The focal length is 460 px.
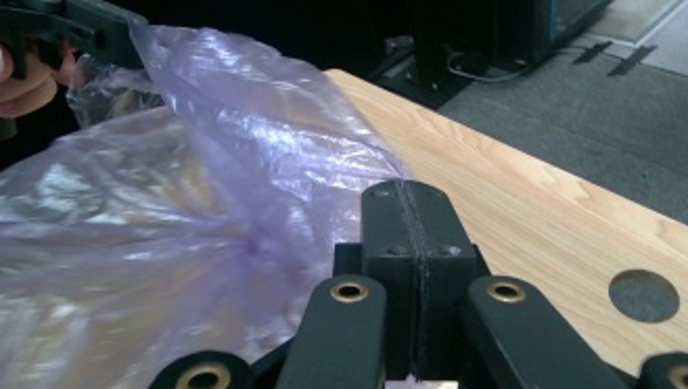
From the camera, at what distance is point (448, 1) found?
1512mm

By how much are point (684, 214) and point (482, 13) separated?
2.765 ft

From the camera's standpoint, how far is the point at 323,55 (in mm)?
1576

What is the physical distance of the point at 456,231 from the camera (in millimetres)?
88

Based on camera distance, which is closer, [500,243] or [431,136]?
[500,243]

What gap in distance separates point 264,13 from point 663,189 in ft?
4.019

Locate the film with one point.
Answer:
(128,233)

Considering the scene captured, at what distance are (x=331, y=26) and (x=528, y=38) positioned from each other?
0.663m

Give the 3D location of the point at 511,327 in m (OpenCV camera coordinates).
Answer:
(0.023, 0.019, 0.062)

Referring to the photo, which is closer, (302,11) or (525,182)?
(525,182)

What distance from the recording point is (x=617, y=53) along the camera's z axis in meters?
1.570

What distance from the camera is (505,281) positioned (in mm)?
75

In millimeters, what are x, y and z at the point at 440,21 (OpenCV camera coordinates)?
(347, -620, 1612)

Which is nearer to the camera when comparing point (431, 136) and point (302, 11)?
point (431, 136)

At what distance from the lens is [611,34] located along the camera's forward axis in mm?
1654

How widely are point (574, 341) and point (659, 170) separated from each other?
1413 millimetres

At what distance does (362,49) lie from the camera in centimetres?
166.5

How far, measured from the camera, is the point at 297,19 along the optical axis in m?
1.451
